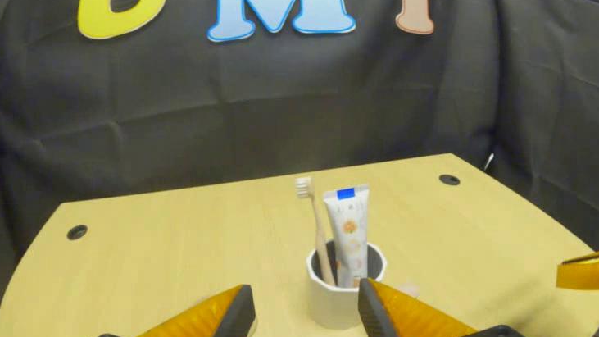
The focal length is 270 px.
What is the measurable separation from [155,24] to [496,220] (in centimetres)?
102.9

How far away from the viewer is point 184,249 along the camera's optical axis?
0.403 metres

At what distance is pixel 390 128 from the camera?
817mm

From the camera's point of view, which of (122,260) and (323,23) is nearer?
(122,260)

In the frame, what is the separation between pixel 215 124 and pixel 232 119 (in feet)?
0.165

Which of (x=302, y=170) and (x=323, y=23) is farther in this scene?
(x=302, y=170)

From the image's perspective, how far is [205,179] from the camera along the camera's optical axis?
0.767 m

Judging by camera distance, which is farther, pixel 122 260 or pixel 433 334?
pixel 122 260

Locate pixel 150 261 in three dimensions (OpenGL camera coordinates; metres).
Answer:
(-0.252, -0.175, -0.365)

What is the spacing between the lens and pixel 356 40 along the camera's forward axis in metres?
0.686

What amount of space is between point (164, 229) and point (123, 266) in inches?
5.00

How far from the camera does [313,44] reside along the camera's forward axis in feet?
2.216

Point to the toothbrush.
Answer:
[323, 253]

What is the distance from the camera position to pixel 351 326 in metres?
0.256

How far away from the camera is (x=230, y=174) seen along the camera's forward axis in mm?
779

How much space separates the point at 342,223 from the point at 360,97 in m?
0.631

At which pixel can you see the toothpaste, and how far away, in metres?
(348, 230), 0.228 metres

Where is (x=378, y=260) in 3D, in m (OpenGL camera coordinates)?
(0.085, -0.111, -0.254)

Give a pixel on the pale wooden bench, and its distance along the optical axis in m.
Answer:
(170,261), 0.370 m

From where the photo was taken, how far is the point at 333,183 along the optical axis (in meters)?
0.621
